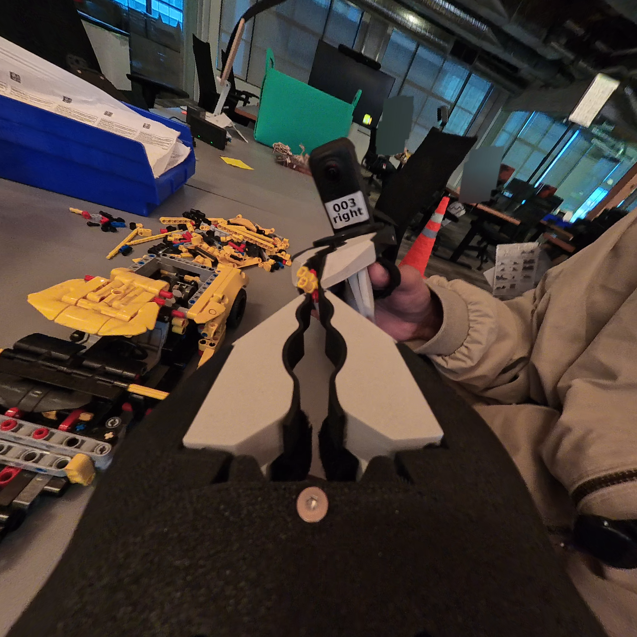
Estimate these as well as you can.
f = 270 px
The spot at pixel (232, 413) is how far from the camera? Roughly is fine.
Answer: About 7 cm from the camera.
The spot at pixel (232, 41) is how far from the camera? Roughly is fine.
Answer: About 103 cm from the camera.
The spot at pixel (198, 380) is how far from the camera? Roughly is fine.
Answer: About 8 cm from the camera.
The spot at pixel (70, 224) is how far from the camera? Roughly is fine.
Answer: About 33 cm from the camera.
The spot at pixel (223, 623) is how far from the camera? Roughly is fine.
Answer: About 4 cm from the camera.
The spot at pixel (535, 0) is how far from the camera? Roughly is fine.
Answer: About 361 cm from the camera.
